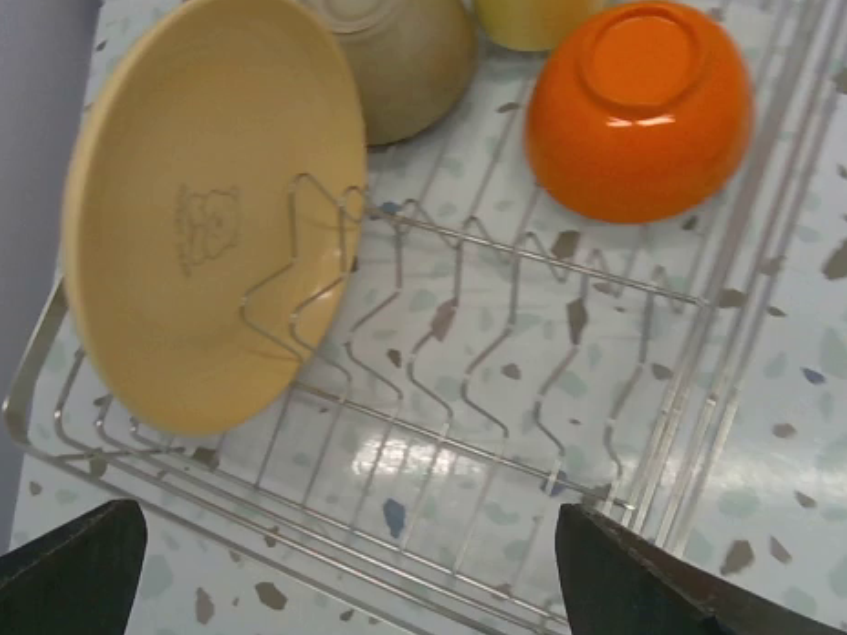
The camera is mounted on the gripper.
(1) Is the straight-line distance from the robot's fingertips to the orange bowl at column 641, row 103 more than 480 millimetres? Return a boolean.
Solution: false
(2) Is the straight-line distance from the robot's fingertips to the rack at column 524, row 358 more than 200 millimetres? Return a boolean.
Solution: true
